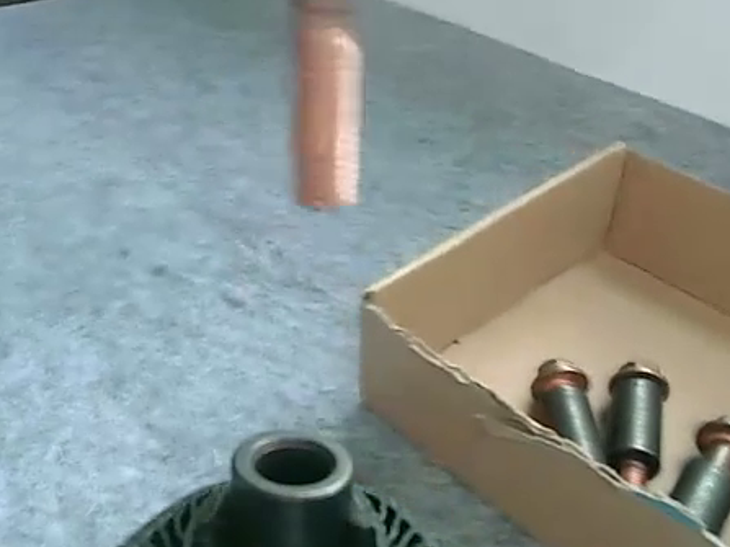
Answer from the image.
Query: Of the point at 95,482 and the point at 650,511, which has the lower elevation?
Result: the point at 95,482
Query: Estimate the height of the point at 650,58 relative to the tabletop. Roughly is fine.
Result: approx. 2 cm
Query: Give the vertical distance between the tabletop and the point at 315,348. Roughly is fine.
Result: approx. 0 cm
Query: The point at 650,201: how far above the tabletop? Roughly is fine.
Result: approx. 4 cm
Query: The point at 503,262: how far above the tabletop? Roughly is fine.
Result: approx. 3 cm
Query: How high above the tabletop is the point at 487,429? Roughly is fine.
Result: approx. 3 cm
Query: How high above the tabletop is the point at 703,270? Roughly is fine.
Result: approx. 2 cm
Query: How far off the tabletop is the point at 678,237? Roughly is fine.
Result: approx. 3 cm
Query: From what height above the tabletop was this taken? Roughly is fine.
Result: approx. 20 cm
